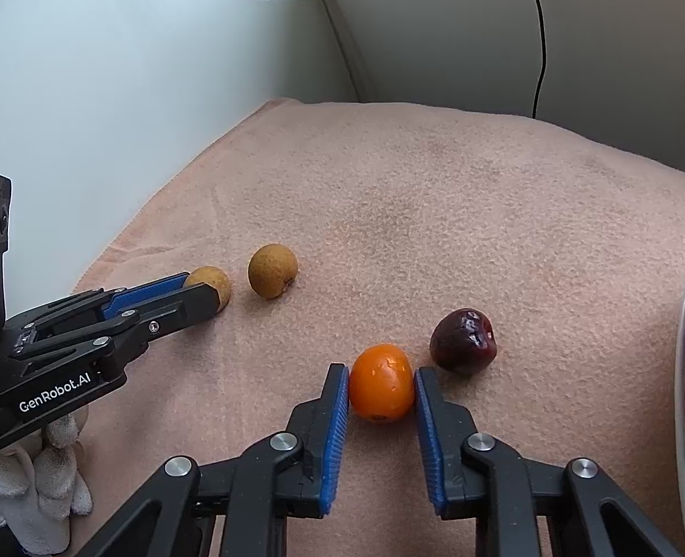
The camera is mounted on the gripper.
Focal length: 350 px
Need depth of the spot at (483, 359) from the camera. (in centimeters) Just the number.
11.0
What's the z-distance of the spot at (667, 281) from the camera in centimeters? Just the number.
10.4
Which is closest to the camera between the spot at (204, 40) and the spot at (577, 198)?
spot at (577, 198)
